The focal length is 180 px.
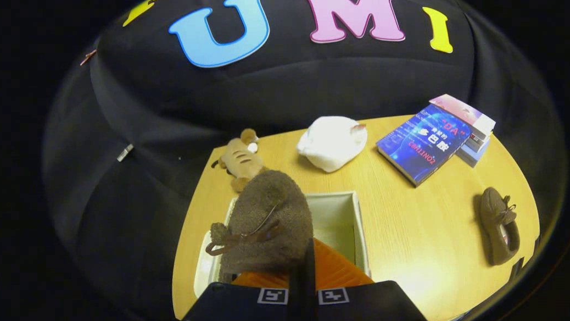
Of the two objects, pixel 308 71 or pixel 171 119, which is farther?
pixel 171 119

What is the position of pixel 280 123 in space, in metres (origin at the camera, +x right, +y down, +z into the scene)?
(-0.020, -0.163, 0.691)

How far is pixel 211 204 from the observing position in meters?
0.508

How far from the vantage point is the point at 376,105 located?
612mm

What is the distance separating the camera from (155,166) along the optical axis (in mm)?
715

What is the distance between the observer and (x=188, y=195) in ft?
2.772

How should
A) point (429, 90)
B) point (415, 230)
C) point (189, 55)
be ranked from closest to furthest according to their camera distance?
point (415, 230) → point (189, 55) → point (429, 90)

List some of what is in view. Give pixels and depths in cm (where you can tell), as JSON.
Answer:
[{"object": "table", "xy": [417, 228], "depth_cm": 27.3}, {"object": "plush toy", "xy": [240, 159], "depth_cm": 50.5}, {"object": "open storage box", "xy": [358, 223]}]

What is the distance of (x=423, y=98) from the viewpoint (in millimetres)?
575

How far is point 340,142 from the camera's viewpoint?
1.292 feet

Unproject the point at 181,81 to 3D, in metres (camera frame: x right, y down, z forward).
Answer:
(-0.392, -0.338, 0.525)

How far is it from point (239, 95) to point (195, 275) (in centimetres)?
65.6

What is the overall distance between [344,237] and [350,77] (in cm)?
56.4

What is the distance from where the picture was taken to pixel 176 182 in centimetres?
80.0

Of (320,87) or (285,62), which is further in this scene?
(320,87)

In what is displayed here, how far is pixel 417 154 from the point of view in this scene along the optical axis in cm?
35.5

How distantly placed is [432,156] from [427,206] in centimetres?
13.8

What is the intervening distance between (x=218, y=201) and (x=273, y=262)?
1.508 feet
